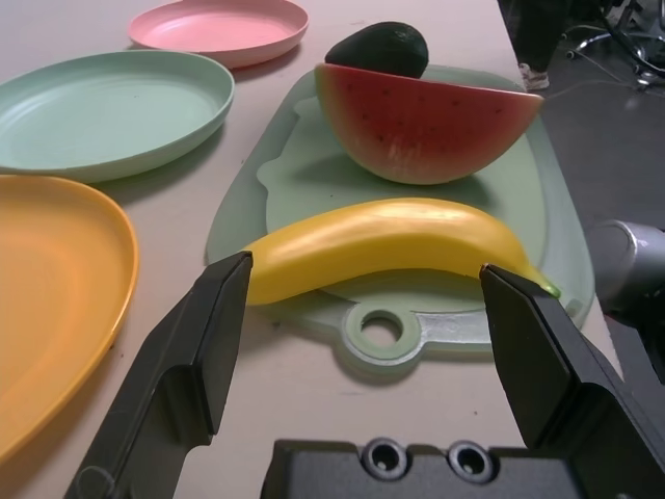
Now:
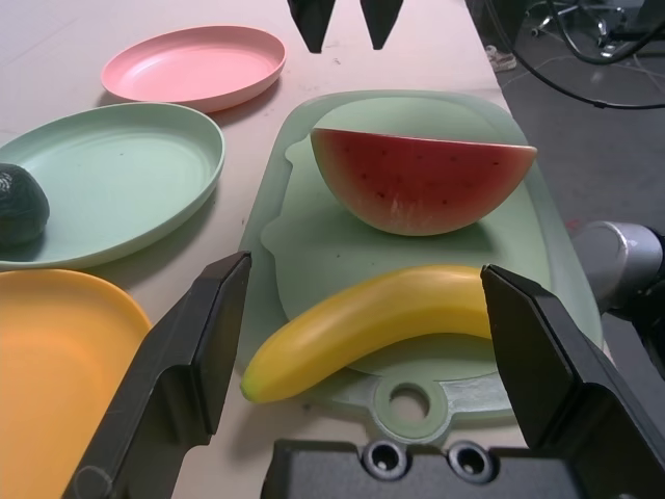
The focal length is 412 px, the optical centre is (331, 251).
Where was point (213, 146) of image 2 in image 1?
[223, 92]
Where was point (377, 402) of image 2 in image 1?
[348, 326]
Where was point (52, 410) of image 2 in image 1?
[27, 301]
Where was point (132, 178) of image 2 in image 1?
[142, 115]
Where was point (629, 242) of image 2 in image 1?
[639, 242]
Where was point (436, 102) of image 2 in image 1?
[453, 76]
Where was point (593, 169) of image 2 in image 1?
[617, 194]
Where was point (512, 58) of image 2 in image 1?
[545, 78]
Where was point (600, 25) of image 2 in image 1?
[638, 52]
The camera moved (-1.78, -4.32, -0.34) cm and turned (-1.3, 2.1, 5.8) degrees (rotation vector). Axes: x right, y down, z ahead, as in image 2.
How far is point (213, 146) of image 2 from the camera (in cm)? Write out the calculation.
Match in image 1: (223, 92)
Lens distortion: small
With the camera's turn undone = (223, 92) rotated by (1.3, -2.1, -5.8) degrees = (189, 92)
Disparity in y = 92 - 146 = -54 px
Pixels from centre = 92 - 251 = -159 px
Depth = (focal length * move down - pixels from centre * move ahead) / disparity = (412 * (-4.32) - (-159) * (-0.34)) / (-54) = (-1779.84 - 54.06) / (-54) = -1833.9 / (-54) = 34.0 cm
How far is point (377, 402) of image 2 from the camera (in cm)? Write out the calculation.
Match in image 1: (348, 326)
Lens distortion: small
With the camera's turn undone = (348, 326) rotated by (1.3, -2.1, -5.8) degrees = (340, 315)
Disparity in y = 315 - 402 = -87 px
Pixels from centre = 315 - 251 = 64 px
Depth = (focal length * move down - pixels from centre * move ahead) / disparity = (412 * (-4.32) - 64 * (-0.34)) / (-87) = (-1779.84 - (-21.76)) / (-87) = -1758.08 / (-87) = 20.2 cm
